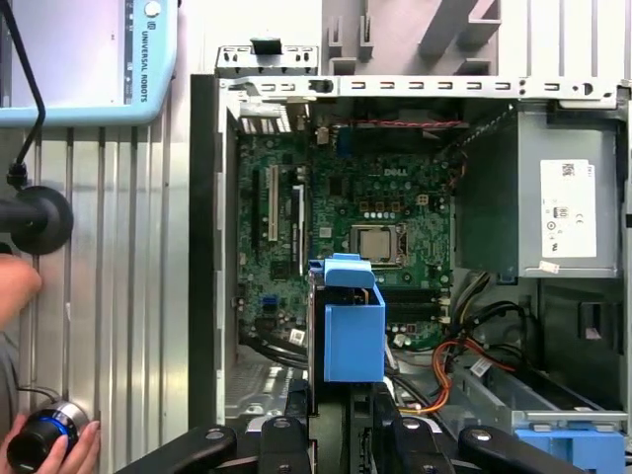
What depth does the camera see the point at (x=444, y=237) at? Answer in cm.
44.8 cm.
How far from the camera would you say the point at (x=230, y=143) is? Answer in cm.
41.8 cm.
Depth ordering question: the point at (x=583, y=209) in front of the point at (x=179, y=388) relative to the camera?
Yes.
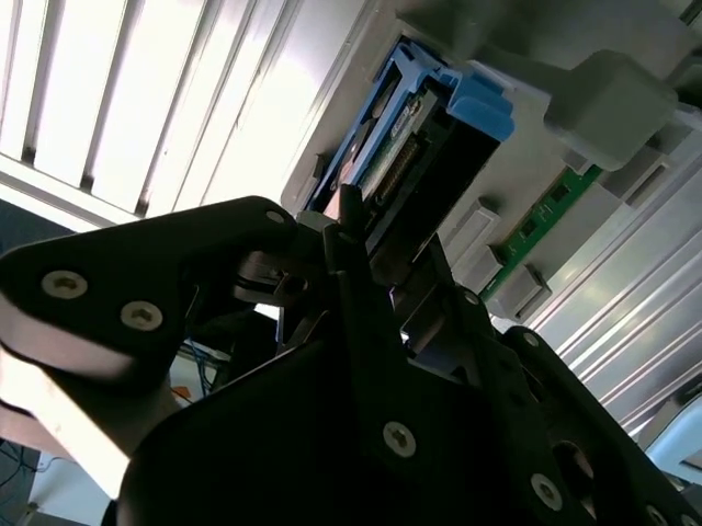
What depth does the camera see the point at (x=701, y=334) at? Answer in cm.
36.4 cm.
How far from the camera would you say the point at (x=315, y=182) is? Answer in cm.
28.3 cm.
Depth ordering question: the point at (x=179, y=88) in front of the point at (x=573, y=273) relative to the camera?
Yes.
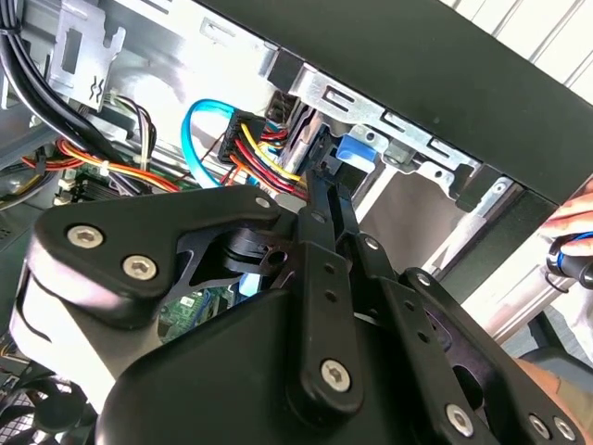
What depth does the camera see the point at (x=488, y=347) at? Answer in cm.
9.7 cm.
How far from the camera would you say the point at (x=480, y=75) is? Answer in cm.
12.4 cm.
Depth ordering question: the point at (x=397, y=157) in front of the point at (x=94, y=97) relative to the camera?
Yes.
